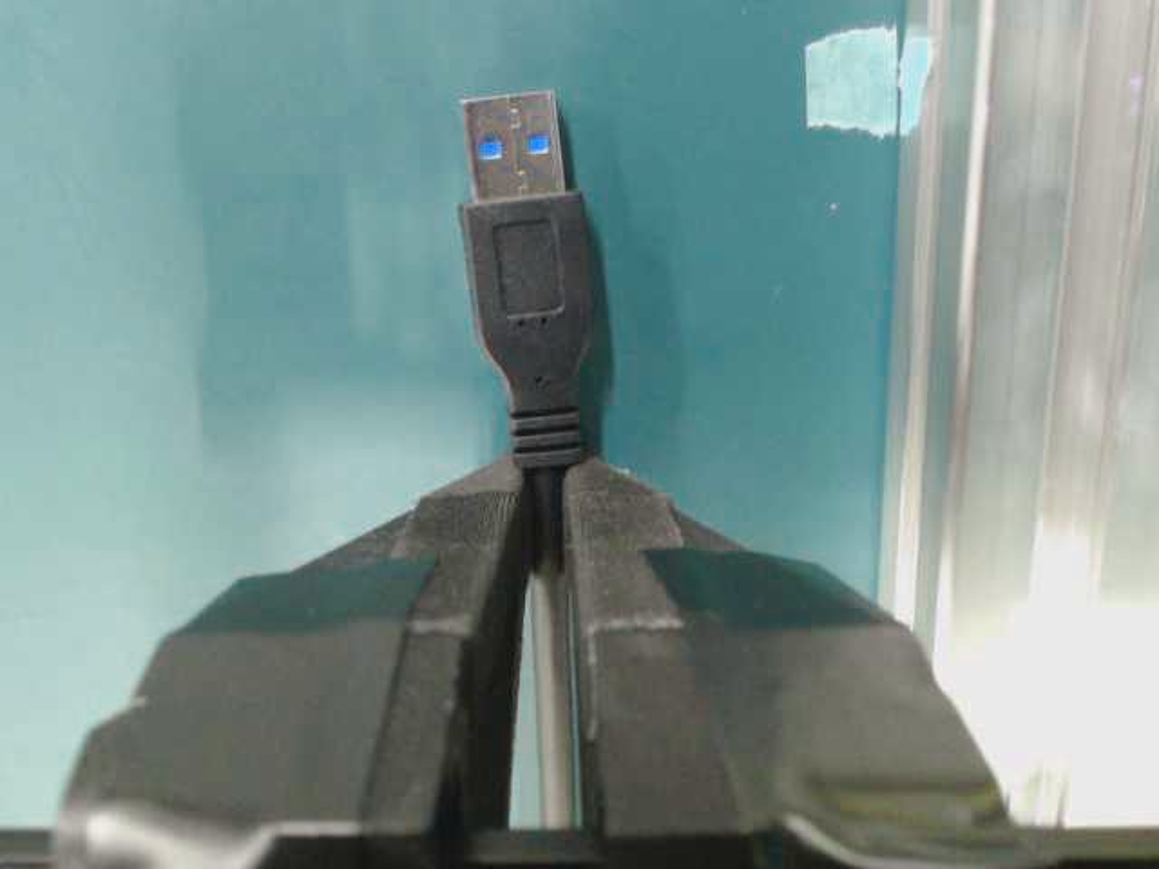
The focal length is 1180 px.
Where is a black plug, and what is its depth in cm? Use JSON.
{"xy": [526, 225], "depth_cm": 14.9}
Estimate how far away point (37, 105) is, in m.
0.138
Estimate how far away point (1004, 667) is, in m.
0.144
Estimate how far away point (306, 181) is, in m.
0.143
